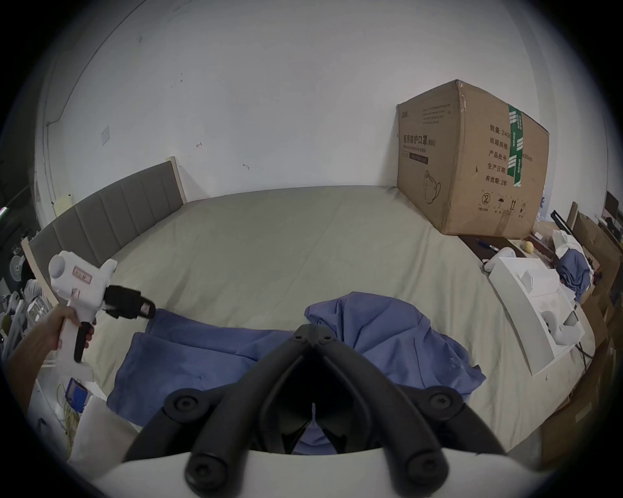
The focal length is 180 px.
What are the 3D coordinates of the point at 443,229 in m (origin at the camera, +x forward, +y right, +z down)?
(0.507, 0.435, -0.066)

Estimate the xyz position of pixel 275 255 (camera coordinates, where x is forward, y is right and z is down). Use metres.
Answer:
(0.470, -0.091, 0.017)

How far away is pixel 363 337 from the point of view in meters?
0.231

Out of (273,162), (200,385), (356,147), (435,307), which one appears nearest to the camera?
(200,385)

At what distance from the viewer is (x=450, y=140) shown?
1.282 ft

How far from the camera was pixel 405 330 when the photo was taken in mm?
232

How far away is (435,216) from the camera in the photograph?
55.3 centimetres

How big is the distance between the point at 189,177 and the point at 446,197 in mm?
1525

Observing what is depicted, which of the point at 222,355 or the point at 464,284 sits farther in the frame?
the point at 464,284

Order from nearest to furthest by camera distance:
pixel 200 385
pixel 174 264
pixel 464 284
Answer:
pixel 200 385 → pixel 464 284 → pixel 174 264

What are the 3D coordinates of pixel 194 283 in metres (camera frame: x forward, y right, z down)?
(0.395, -0.290, 0.085)

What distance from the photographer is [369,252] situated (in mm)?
449

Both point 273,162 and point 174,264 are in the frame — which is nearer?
point 174,264

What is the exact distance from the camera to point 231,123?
0.902 meters

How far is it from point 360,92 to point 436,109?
53.5 cm

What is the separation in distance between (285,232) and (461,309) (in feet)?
1.664

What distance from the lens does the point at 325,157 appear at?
98.1cm

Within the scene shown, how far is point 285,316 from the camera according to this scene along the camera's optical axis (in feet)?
1.015

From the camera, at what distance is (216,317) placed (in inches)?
12.23

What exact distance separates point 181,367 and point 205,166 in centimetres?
127.0

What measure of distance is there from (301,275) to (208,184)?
1.155 meters

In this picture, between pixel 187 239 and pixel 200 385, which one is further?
pixel 187 239

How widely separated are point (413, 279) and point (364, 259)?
12.6 centimetres
